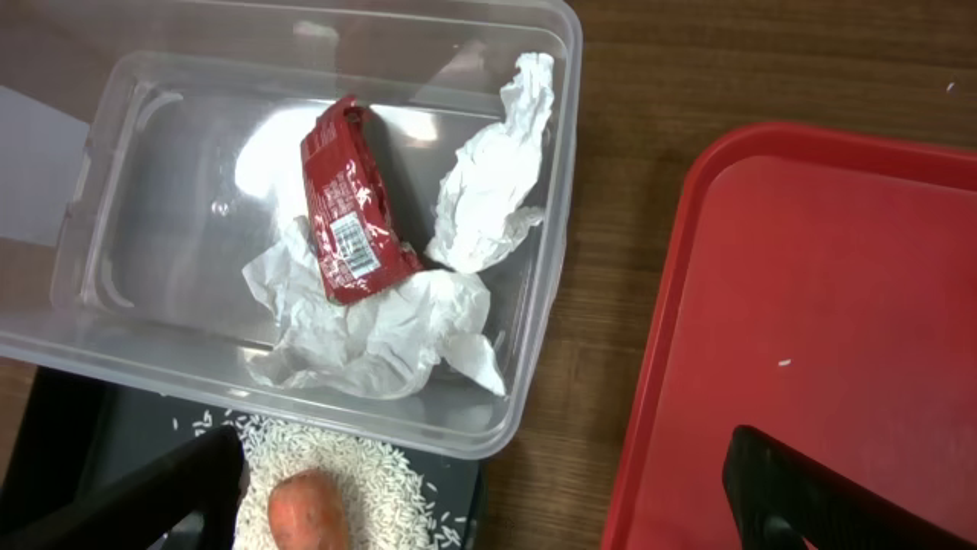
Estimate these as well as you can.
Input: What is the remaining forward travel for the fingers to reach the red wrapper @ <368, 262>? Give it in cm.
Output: Something like 16.9 cm.
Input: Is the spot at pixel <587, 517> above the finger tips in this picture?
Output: No.
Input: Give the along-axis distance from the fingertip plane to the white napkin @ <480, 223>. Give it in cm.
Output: 17.0 cm along the approach axis.
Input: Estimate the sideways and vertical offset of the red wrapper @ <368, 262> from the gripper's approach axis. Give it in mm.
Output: Move the gripper 63 mm to the left and 36 mm down.
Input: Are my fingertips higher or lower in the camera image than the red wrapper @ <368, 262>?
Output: In the camera image, the fingertips appear lower than the red wrapper @ <368, 262>.
